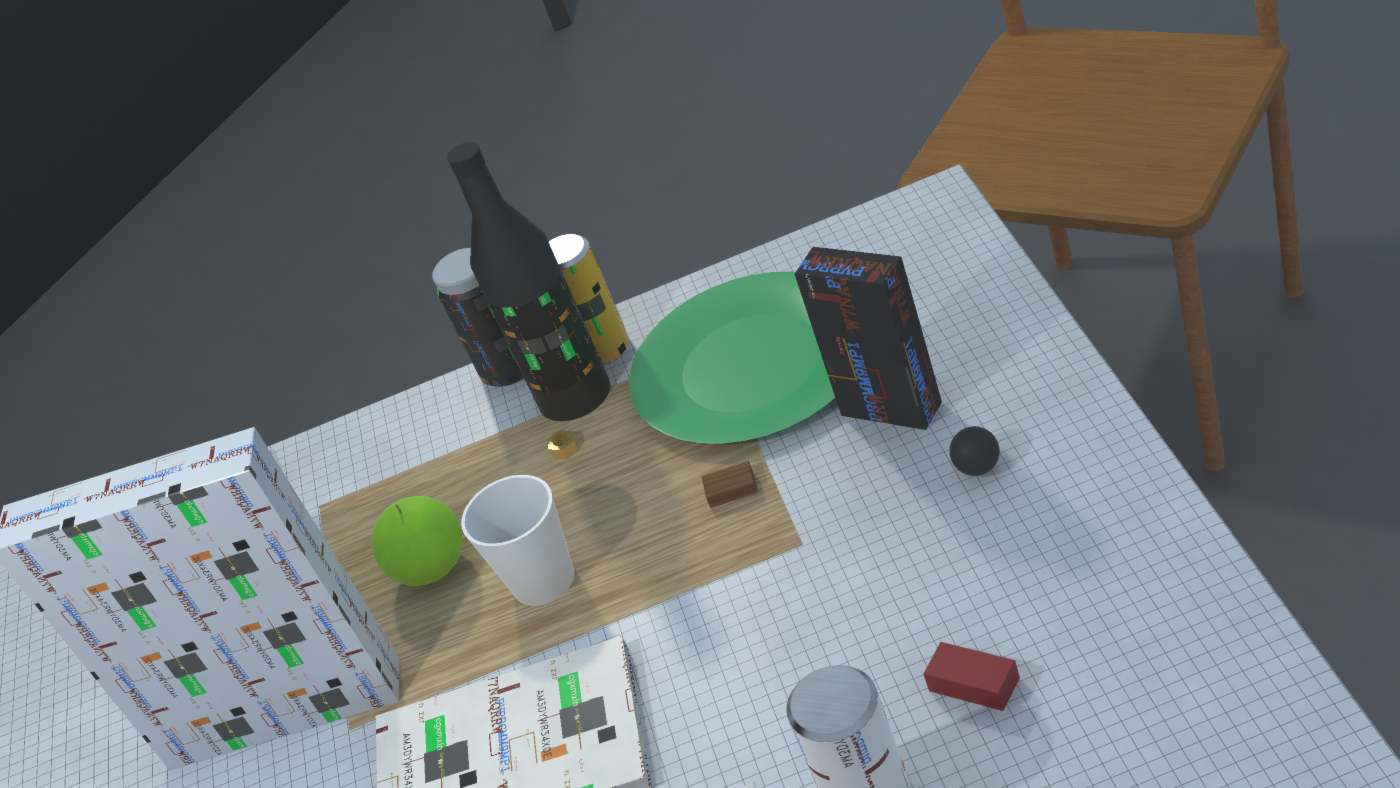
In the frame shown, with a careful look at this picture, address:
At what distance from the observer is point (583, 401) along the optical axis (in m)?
1.75

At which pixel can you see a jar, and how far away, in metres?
(474, 320), 1.772 metres

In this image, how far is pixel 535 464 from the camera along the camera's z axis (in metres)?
1.73

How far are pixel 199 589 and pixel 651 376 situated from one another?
506mm

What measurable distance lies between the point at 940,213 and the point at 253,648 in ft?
2.65

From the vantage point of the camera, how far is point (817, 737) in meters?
1.25

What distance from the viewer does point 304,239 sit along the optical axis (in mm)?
3758

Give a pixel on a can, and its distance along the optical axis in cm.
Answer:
(845, 731), 124.5 cm

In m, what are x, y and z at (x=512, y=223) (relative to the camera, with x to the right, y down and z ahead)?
(-0.171, -0.155, 1.640)

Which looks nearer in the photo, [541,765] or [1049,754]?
[1049,754]

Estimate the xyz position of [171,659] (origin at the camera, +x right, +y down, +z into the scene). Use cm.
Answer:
(-43.7, 22.0, 149.0)

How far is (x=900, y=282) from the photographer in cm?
152.8

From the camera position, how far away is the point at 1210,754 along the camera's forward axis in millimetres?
1289

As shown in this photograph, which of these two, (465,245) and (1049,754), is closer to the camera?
(1049,754)

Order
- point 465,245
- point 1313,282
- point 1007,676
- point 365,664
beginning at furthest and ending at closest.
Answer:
1. point 465,245
2. point 1313,282
3. point 365,664
4. point 1007,676

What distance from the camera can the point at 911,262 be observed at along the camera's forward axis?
179.3 centimetres

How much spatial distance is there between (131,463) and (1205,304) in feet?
6.38

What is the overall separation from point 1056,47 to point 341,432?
1.31 meters

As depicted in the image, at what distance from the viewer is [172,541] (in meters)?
1.41
